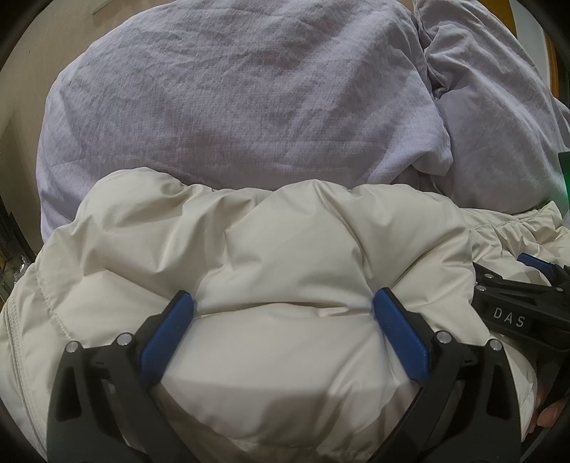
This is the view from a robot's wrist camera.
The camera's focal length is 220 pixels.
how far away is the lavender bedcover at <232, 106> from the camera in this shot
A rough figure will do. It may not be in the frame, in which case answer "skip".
6 in.
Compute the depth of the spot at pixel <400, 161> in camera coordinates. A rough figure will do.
6 in.
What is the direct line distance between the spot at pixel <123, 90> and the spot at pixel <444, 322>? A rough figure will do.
11 in.
